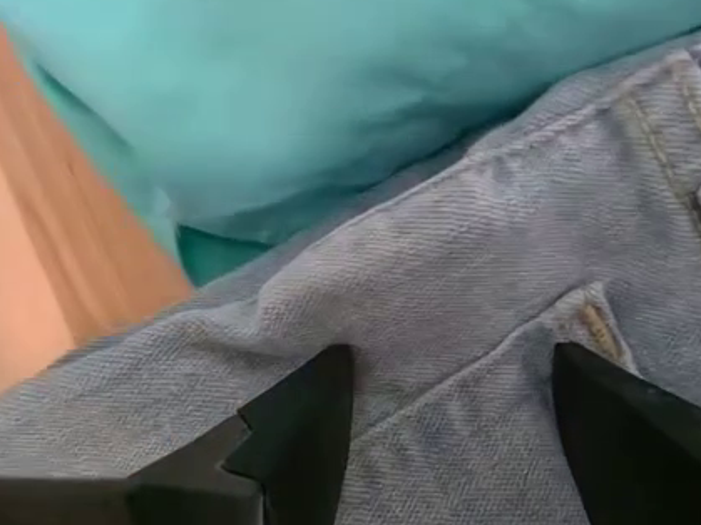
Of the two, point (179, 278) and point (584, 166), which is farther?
point (179, 278)

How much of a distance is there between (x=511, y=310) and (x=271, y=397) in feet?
0.167

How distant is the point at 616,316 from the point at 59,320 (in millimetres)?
145

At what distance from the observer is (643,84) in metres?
0.101

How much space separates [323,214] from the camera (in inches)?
4.75

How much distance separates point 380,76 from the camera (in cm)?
10.0

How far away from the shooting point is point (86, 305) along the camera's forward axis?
6.18 inches

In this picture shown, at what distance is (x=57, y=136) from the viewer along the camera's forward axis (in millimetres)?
158

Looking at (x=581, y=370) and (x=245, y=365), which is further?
(x=245, y=365)

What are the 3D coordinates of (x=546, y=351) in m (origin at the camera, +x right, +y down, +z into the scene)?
(0.039, 0.018, 0.104)

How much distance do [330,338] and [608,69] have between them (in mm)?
77

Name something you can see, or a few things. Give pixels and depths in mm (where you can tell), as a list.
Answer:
- denim (531, 226): 102 mm
- turquoise cloth (328, 76)

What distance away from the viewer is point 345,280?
0.103m

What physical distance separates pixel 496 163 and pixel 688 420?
5.6 centimetres

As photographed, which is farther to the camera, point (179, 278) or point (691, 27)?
point (179, 278)

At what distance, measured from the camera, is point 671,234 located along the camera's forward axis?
0.101m

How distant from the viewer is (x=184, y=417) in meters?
0.109

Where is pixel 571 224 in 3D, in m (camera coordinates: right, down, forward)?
(0.043, -0.007, 0.103)
